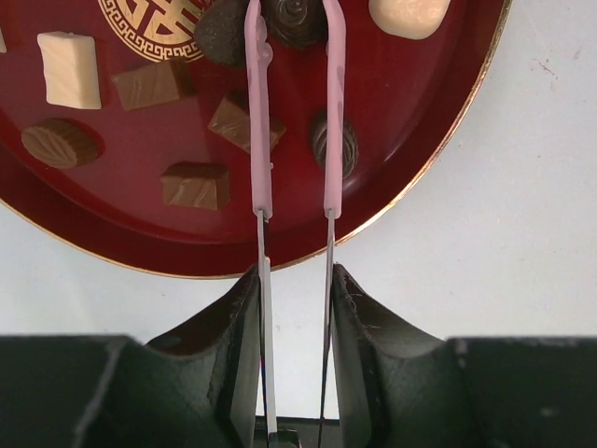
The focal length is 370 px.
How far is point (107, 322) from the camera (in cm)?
27.9
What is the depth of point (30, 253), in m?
0.259
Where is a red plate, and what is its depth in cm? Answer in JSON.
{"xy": [411, 89], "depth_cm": 17.8}
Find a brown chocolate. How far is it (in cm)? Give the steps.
Pixel: (54, 140)
Edge pixels: (49, 165), (70, 123)
Size in the image = √((70 - 49)² + (165 - 123)²) = 47 px
True size ≈ 2.7 cm
Depth = focal length · true size / size in the image = 370 · 2.7 / 47 = 21.3 cm
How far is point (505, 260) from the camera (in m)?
0.216
